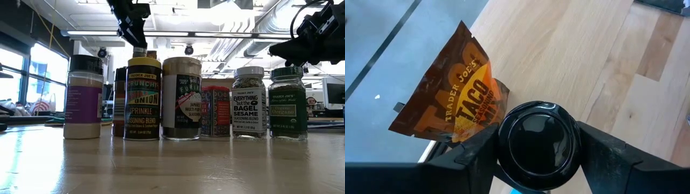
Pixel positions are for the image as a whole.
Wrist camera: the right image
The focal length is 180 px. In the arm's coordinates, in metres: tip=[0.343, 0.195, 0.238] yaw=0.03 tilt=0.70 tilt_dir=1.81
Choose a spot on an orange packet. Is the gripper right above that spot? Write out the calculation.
Orange packet: at (453, 102)
Where the gripper would land: (535, 128)
Offset right in the picture ≈ -0.058 m
Offset up in the picture ≈ 0.021 m
Picture right, in the arm's axes = (cos(yaw), sin(yaw)) = (cos(0.03), sin(0.03)) = (1.000, 0.030)
Picture up, in the arm's axes = (-sin(yaw), cos(yaw)) = (-0.030, 1.000)
Move = offset right × picture right + offset up × picture up = -0.058 × (1.000, 0.030) + 0.021 × (-0.030, 1.000) = (-0.059, 0.019) m
New position = tip + move = (0.343, 0.195) + (-0.059, 0.019) = (0.284, 0.214) m
Length of the move = √((-0.059)² + 0.019²) = 0.062 m
Lined up (within 0.02 m)? 0.062 ≥ 0.02, so no
